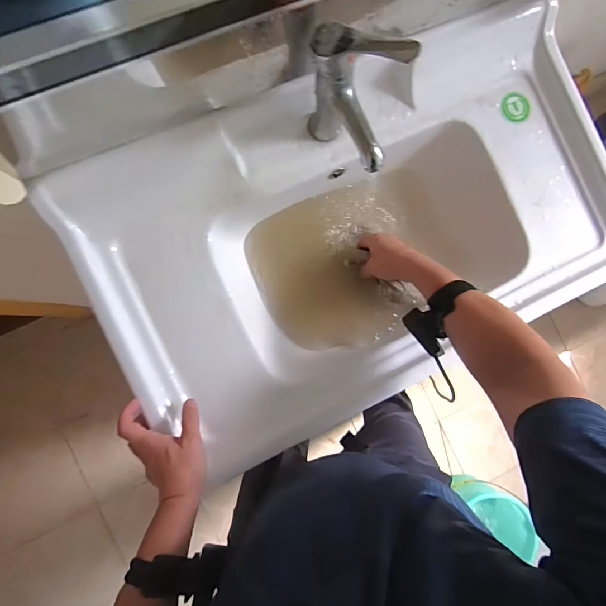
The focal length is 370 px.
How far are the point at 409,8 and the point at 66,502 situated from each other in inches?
66.45

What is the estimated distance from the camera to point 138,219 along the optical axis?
1.823 feet

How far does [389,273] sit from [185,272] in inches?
11.86

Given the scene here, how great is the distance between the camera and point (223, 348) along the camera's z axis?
561 mm

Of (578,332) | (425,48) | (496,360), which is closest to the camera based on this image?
(496,360)

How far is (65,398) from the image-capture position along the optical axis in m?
1.401

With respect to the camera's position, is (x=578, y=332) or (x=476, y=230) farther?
(x=578, y=332)

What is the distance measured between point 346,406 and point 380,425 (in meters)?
0.312

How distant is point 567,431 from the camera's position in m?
0.278

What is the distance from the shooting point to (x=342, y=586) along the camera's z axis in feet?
0.859

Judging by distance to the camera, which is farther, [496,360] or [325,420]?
[325,420]

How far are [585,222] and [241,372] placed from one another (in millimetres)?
611

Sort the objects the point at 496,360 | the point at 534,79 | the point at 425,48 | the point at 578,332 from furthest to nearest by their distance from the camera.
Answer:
the point at 578,332
the point at 534,79
the point at 425,48
the point at 496,360

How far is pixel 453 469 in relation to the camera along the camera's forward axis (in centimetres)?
135.5

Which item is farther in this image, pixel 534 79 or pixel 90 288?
pixel 534 79

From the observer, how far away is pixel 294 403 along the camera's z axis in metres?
0.541

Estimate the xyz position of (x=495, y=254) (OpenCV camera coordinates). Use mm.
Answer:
(324, -80, 603)

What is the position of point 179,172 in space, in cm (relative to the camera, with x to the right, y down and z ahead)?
(-17.4, -18.5, 54.9)

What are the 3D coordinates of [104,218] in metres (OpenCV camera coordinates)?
(-0.273, -0.117, 0.544)

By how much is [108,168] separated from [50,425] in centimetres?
121.7

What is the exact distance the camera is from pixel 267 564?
30.9cm

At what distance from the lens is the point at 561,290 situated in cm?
56.5

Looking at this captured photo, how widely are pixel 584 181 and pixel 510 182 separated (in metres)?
0.115
